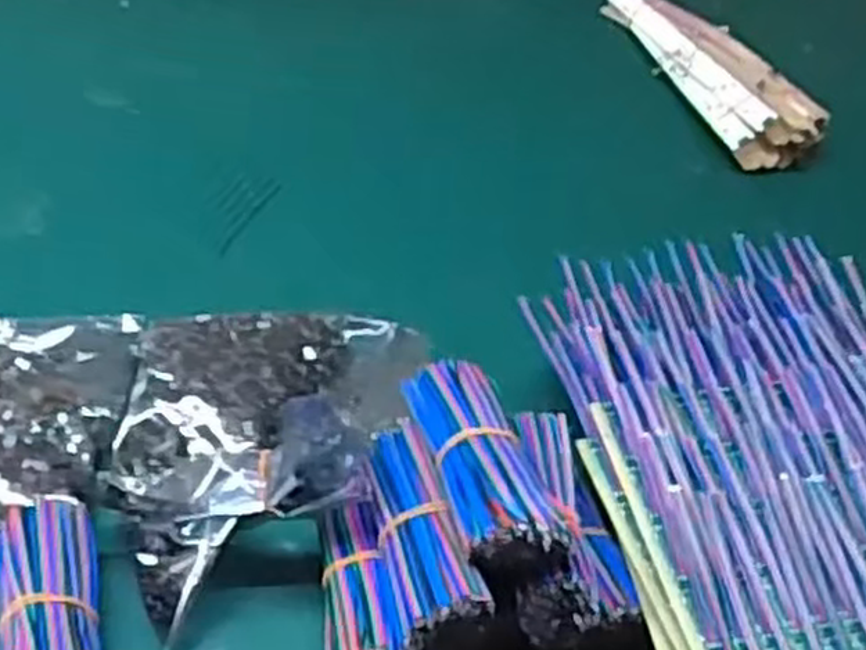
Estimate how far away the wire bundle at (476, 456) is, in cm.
43.0
